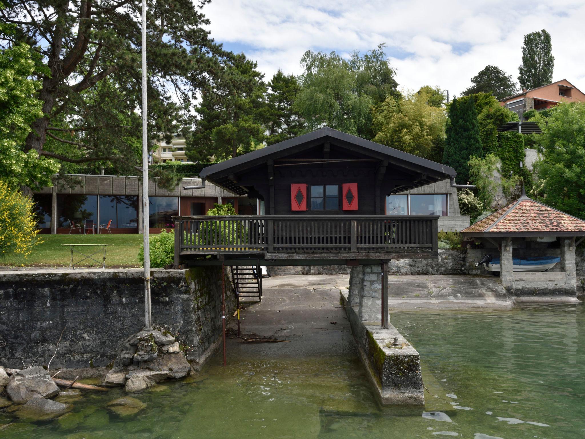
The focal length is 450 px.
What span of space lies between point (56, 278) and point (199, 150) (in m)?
30.1

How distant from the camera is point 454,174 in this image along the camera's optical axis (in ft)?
40.6

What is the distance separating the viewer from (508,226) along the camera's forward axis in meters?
22.3

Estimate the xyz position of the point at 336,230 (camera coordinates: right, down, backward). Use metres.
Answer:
(1.24, 0.30, -12.73)

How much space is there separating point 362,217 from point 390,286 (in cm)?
1237

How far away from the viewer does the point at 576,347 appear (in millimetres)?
14398

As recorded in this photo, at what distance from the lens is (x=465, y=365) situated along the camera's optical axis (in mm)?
12648

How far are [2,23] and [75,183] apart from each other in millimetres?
9321

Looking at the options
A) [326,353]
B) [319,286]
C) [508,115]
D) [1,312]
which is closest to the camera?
[1,312]

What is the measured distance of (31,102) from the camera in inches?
700

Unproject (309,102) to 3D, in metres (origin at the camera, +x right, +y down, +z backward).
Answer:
(1.42, -9.60, -36.78)

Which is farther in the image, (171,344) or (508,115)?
(508,115)

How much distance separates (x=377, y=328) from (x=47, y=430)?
8163mm

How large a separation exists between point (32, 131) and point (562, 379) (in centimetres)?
2209

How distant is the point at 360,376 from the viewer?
11.7 meters

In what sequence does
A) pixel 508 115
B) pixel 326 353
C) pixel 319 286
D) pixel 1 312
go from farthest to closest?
pixel 508 115, pixel 319 286, pixel 326 353, pixel 1 312

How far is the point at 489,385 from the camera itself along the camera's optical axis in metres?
11.1

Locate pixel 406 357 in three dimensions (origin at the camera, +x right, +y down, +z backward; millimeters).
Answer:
(2513, 3043, -9914)

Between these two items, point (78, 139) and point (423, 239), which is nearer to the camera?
point (423, 239)

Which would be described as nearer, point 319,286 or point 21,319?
point 21,319

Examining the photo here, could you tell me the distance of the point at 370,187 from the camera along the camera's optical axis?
552 inches

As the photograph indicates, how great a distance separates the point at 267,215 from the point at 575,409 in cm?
839

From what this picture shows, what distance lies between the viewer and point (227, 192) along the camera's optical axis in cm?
3469
